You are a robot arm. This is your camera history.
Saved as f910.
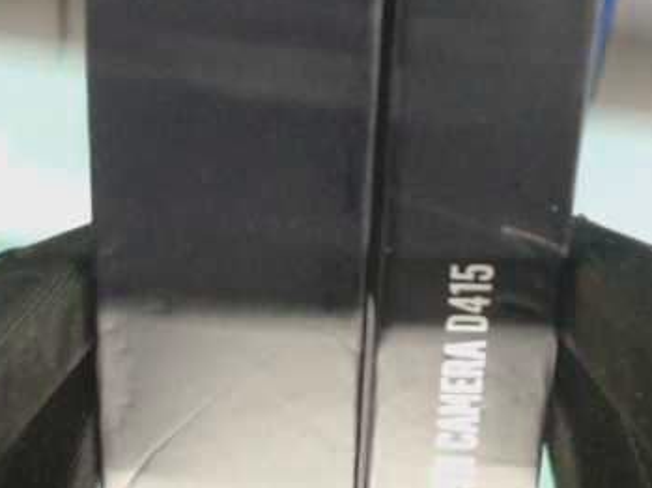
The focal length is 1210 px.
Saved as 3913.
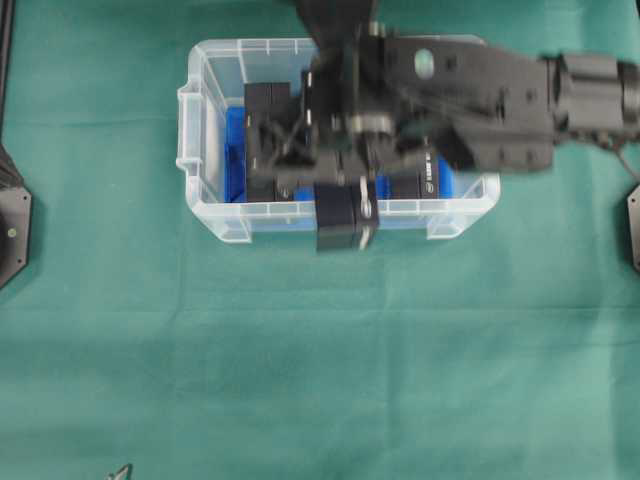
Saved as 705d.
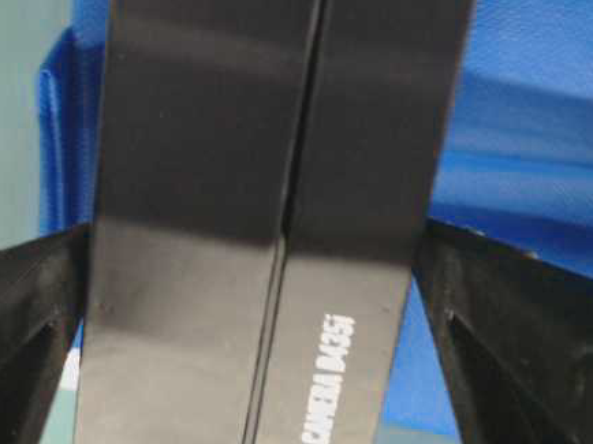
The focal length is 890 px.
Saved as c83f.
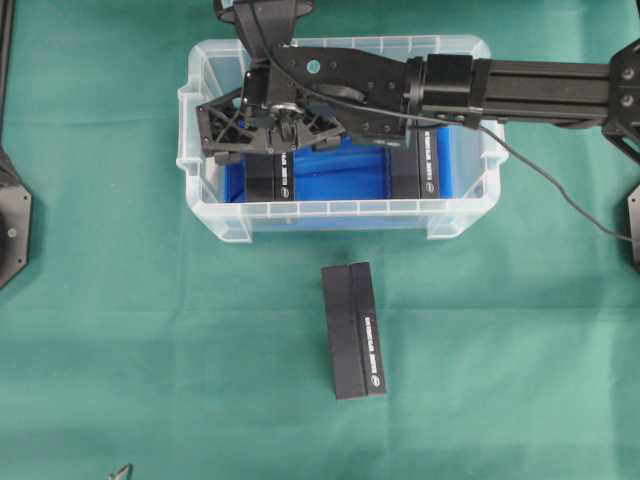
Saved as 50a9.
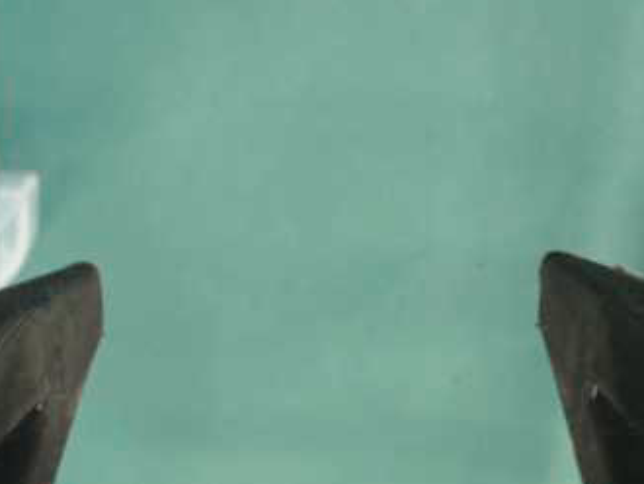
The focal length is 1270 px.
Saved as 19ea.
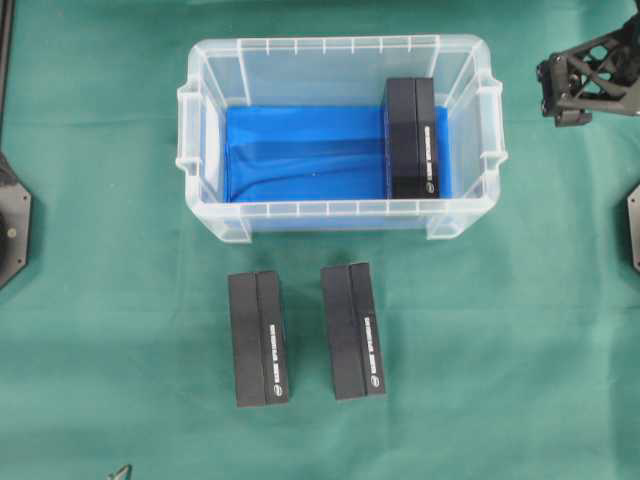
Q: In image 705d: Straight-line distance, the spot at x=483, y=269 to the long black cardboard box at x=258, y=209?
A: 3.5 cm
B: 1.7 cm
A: A: 3.5 cm
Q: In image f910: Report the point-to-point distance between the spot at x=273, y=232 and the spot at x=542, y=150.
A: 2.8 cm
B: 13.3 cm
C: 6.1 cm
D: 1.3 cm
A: A: 2.8 cm
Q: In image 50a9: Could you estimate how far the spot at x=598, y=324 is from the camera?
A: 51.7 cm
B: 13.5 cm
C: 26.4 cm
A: B: 13.5 cm
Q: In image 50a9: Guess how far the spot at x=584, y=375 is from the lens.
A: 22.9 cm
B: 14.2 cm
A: B: 14.2 cm
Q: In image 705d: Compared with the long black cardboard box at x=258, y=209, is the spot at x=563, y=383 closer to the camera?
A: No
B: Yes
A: B: Yes
